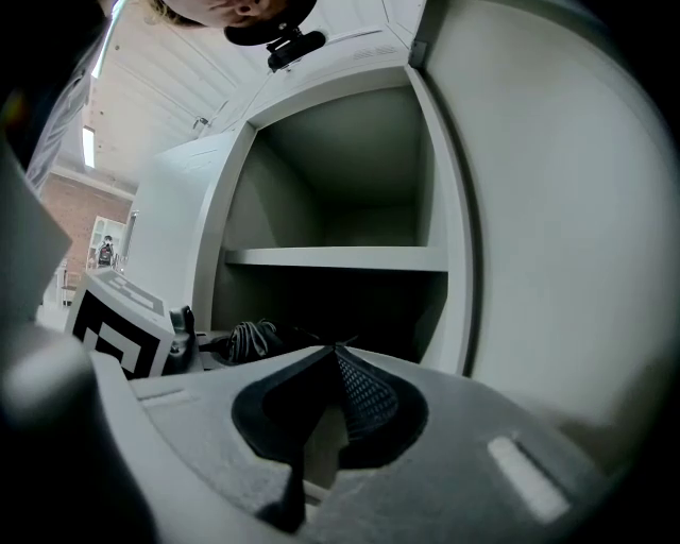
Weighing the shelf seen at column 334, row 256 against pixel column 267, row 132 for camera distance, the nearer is the shelf seen at column 334, row 256.
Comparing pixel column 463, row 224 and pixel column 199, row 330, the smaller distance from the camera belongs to pixel column 463, row 224.
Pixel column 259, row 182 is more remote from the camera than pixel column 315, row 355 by 161mm.
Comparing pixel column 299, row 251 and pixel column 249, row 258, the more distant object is pixel column 249, row 258.
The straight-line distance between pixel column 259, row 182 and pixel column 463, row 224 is 311mm.
